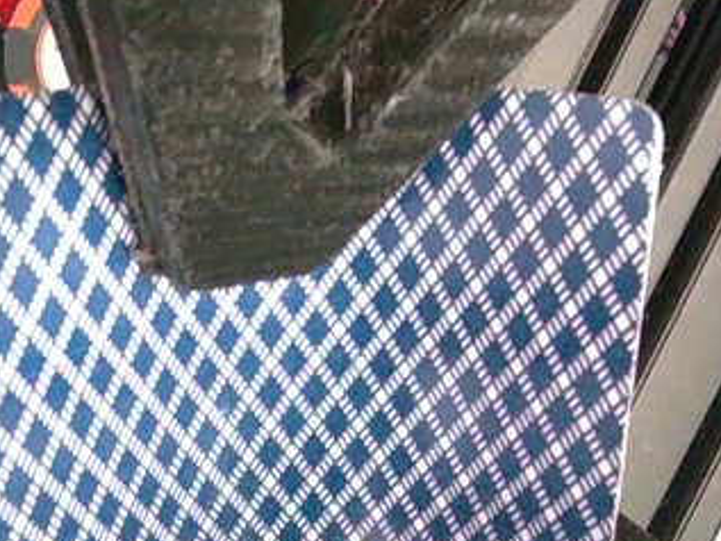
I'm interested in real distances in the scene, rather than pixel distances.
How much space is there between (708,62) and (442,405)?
175 mm

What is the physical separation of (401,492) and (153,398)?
0.024 metres

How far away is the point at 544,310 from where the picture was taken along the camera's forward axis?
0.248 ft

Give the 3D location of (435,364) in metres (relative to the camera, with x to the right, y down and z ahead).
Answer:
(0.006, 0.008, 0.077)

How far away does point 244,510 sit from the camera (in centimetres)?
8.0

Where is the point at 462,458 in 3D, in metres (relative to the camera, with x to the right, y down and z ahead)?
(0.009, 0.016, 0.079)

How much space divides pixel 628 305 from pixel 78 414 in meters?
0.046

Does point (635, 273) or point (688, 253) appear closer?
point (635, 273)

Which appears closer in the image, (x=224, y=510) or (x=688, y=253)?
(x=224, y=510)

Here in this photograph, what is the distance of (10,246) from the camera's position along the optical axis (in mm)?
67

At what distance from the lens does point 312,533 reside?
8.2 centimetres

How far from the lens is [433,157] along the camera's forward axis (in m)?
0.071

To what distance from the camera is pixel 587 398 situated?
0.077 m

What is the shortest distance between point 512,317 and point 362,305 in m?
0.013

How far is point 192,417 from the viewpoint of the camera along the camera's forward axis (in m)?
0.076

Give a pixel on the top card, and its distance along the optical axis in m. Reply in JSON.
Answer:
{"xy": [308, 433], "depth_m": 0.079}

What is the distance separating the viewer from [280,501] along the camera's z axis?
80 mm
